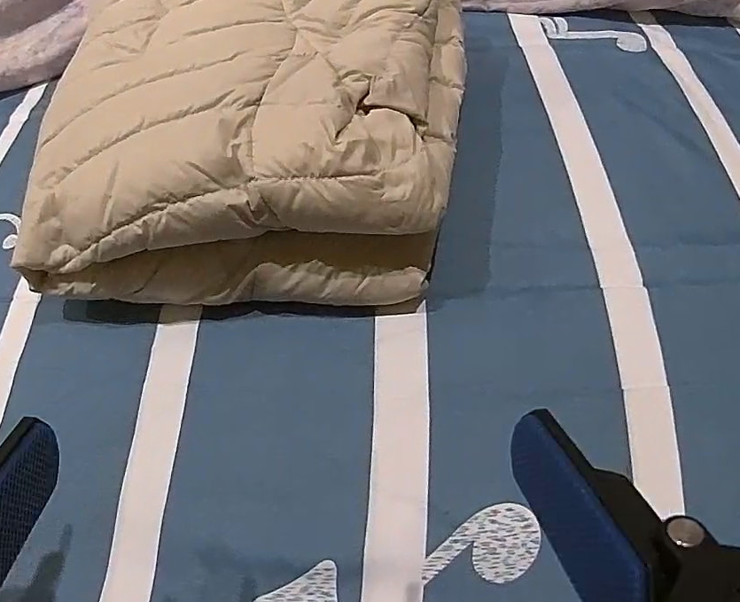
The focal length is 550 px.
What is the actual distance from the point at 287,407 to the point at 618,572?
0.223 meters

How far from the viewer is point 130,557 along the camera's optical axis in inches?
9.36

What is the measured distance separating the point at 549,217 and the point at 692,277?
10.0 cm

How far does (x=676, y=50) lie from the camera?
409 millimetres

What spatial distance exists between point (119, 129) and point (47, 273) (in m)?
0.104

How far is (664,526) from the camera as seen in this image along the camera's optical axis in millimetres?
74

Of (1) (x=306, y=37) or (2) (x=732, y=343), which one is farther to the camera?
(1) (x=306, y=37)

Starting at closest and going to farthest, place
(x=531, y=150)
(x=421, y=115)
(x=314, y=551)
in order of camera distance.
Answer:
1. (x=314, y=551)
2. (x=421, y=115)
3. (x=531, y=150)

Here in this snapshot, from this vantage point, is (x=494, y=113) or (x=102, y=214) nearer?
(x=102, y=214)

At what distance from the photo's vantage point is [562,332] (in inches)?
11.21

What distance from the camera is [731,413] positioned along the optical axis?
24.5 cm

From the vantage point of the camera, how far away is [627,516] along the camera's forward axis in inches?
3.06

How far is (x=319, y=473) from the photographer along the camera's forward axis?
0.258 meters

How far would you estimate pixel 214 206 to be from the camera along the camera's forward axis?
250mm

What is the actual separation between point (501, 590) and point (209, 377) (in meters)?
0.190

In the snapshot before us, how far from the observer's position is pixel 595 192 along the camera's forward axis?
332mm

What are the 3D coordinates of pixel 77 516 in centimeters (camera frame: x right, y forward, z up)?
(-15.4, 25.0, -12.2)

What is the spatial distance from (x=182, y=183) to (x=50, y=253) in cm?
10.4

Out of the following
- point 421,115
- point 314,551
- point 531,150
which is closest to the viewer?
point 314,551

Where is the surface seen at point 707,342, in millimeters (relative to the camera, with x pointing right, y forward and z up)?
(194, 268, -27)

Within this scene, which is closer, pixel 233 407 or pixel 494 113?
pixel 233 407

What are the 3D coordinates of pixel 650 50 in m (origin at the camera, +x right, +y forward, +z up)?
(0.263, 0.409, 0.215)

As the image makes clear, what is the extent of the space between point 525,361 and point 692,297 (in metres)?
0.116
